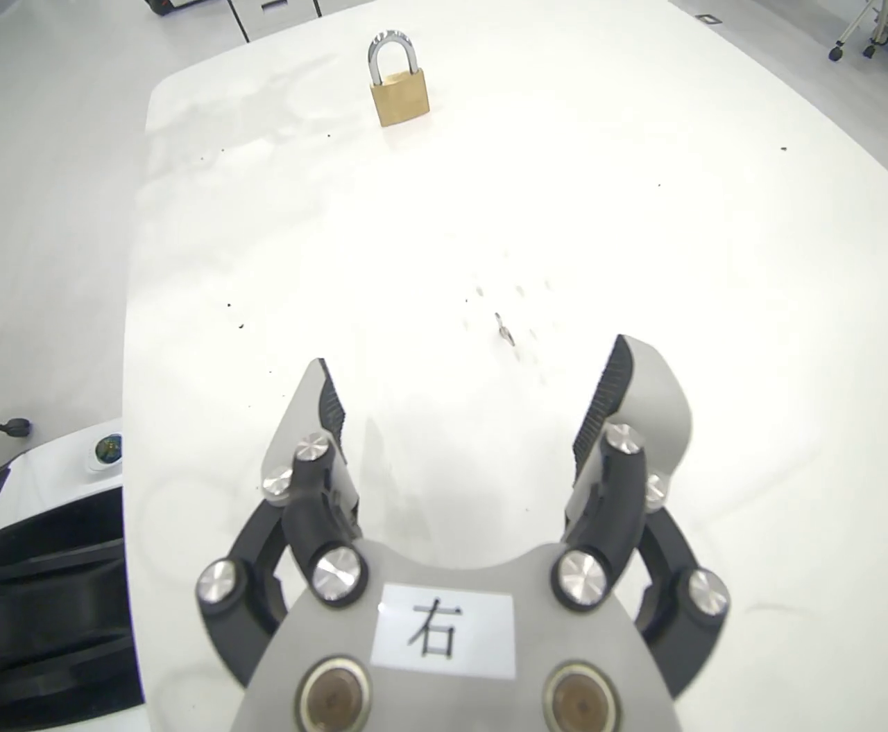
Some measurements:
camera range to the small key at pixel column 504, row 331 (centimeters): 19
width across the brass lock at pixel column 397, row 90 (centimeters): 4
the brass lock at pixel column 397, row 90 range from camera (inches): 10
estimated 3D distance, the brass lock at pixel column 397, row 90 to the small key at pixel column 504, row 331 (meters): 0.22
